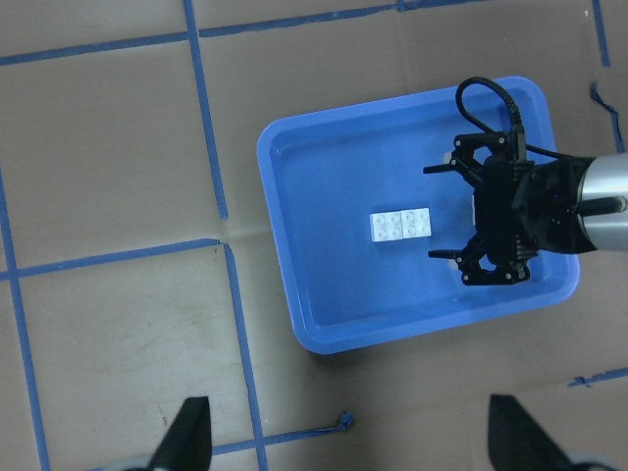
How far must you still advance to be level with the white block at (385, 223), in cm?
Roughly 35.7 cm.
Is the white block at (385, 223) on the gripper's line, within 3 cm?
No.
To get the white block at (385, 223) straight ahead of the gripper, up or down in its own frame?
Up.
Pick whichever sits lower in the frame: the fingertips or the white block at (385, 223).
The fingertips.
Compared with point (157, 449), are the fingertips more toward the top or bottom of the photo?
Top.
